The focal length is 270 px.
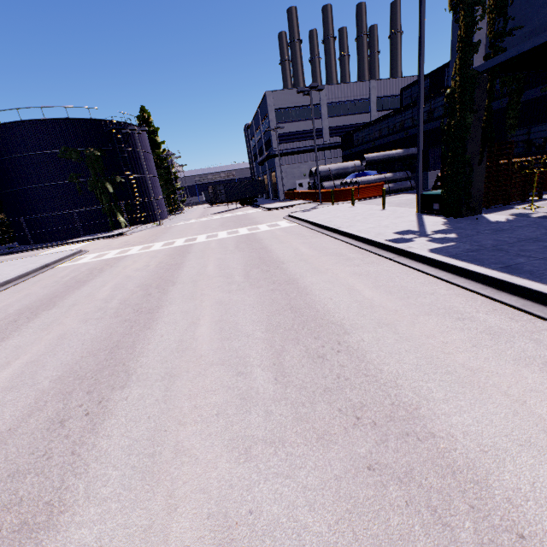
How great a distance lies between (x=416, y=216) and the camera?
12.8 meters

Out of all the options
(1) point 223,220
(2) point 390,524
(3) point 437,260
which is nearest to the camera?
(2) point 390,524

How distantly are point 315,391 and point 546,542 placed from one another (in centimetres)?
219

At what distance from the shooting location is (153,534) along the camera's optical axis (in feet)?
7.62

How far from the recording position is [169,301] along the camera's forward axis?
7.64 metres

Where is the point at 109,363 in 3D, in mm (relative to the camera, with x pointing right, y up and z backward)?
(-2995, -1650, -5004)

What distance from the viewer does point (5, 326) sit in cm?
768

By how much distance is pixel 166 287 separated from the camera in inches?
350

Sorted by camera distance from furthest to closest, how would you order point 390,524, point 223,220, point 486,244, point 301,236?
point 223,220
point 301,236
point 486,244
point 390,524

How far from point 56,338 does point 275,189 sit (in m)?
44.7

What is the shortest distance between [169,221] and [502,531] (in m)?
36.7

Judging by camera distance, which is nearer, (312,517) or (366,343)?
(312,517)

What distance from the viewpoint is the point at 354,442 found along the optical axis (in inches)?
112

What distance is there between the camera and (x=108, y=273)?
12.1m

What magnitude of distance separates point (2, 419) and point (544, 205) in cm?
1741

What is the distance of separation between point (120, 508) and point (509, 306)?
247 inches

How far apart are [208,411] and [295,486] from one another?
1471 mm

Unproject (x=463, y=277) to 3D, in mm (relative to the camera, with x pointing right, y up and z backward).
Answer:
(4267, -86, -6137)

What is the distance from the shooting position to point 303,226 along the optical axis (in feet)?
54.1

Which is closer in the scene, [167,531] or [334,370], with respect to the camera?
[167,531]

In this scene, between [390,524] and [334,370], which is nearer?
[390,524]

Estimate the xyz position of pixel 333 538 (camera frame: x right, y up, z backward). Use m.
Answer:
(0.47, -2.05, -2.12)

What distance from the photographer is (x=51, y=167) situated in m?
29.0
